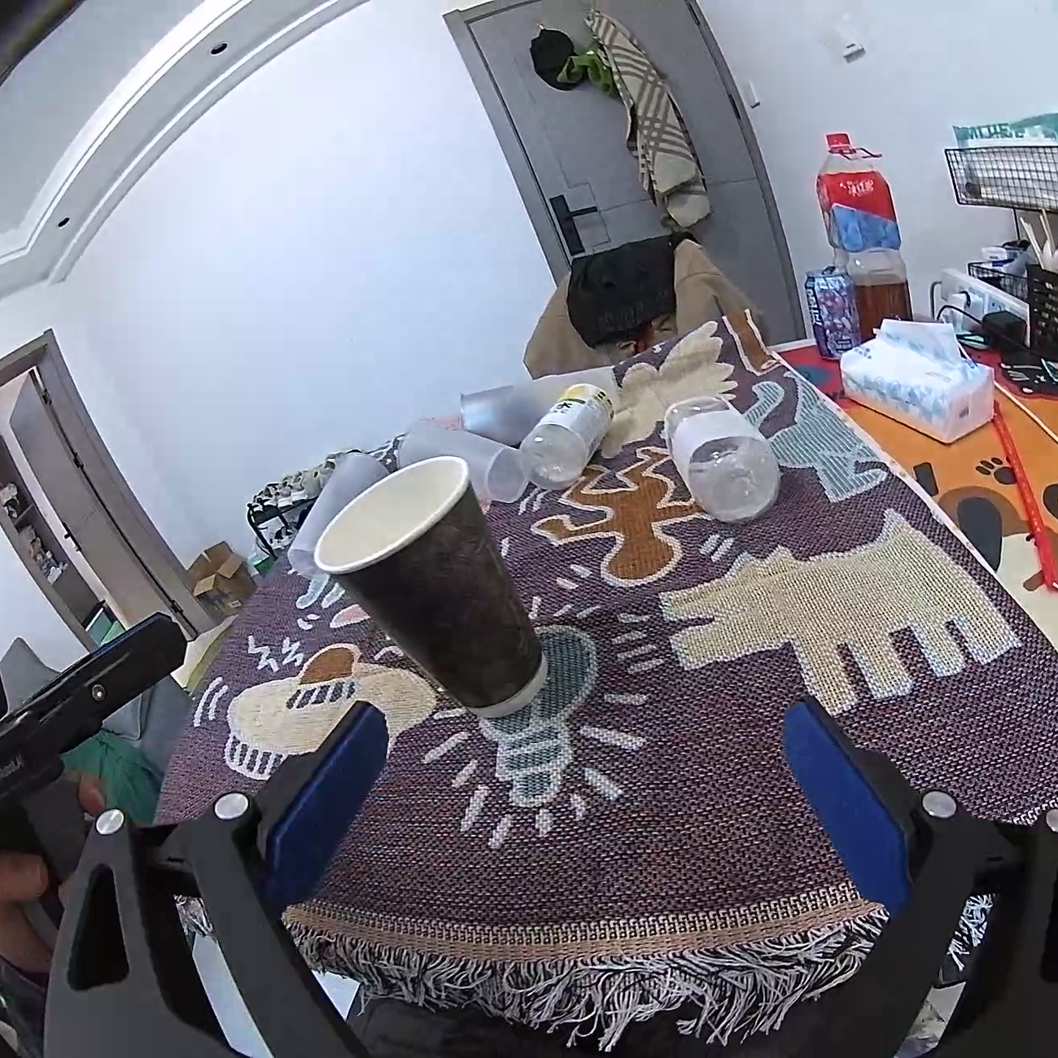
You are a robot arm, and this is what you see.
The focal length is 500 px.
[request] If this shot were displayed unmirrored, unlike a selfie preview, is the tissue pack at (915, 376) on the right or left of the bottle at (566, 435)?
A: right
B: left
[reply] A: right
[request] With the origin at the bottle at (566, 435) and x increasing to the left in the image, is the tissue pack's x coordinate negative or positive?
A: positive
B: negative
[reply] B: negative
